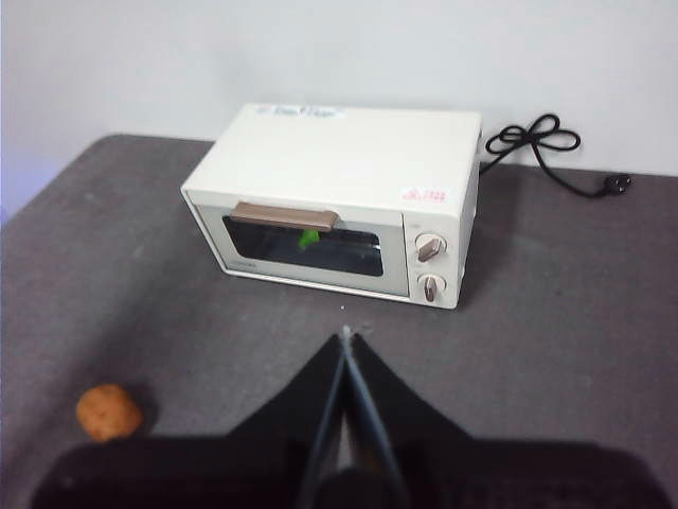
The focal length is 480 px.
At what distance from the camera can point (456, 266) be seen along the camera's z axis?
58.1cm

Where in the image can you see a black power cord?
(529, 136)

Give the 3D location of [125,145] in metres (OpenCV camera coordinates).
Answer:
(-0.494, -0.239, 1.067)

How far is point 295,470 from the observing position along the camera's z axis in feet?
0.21

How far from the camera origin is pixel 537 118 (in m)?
0.80

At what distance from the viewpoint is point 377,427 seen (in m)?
0.08

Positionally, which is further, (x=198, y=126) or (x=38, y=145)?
(x=38, y=145)

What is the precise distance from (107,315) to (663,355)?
0.78m

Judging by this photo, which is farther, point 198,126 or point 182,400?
point 198,126

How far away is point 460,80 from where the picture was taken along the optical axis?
78.9cm

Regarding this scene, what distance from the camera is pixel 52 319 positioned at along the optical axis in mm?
748

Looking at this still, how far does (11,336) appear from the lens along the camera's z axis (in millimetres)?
735

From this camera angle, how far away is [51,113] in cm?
112.6

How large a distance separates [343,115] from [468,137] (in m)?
0.18

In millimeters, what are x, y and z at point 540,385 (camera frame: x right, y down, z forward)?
(237, 162, 588)

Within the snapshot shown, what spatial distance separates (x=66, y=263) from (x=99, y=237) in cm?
7.0

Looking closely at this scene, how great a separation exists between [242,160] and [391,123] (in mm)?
207

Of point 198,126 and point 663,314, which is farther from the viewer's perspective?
point 198,126
